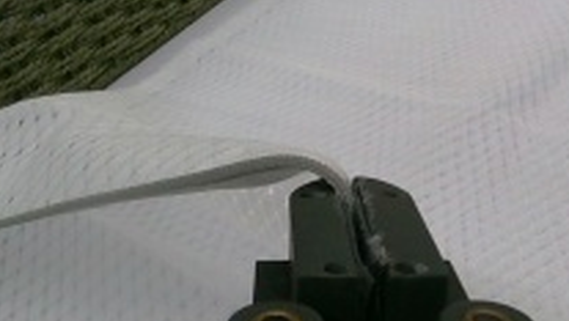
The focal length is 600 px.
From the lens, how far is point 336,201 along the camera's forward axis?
109mm

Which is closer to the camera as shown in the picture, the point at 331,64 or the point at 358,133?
the point at 358,133

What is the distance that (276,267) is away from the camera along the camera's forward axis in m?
0.093

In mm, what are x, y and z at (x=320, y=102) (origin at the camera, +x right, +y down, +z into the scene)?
(17, -27, 285)

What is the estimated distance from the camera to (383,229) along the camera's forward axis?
0.092 meters

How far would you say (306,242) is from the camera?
0.088m

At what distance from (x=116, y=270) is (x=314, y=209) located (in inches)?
4.37

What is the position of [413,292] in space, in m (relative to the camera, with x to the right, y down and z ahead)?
(0.017, 0.018, 0.078)

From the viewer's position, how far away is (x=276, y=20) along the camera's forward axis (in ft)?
1.190

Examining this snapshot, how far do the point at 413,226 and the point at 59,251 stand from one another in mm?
144

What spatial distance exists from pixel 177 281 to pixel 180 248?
0.041 feet

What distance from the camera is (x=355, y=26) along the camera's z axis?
0.340 metres

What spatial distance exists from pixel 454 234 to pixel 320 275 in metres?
0.138

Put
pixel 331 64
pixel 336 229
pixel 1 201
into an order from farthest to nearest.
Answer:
pixel 331 64
pixel 1 201
pixel 336 229

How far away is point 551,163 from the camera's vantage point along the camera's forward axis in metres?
0.226

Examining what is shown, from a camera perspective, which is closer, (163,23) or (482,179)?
(482,179)

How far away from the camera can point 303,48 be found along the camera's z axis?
33.0 cm

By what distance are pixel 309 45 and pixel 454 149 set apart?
121 millimetres

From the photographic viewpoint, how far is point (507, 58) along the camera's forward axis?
0.941ft

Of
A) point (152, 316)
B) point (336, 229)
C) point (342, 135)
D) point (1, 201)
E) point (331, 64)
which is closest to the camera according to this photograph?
point (336, 229)

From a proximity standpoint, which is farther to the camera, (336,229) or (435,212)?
(435,212)

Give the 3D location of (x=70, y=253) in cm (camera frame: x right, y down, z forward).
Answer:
(-7.0, 3.1, 19.8)
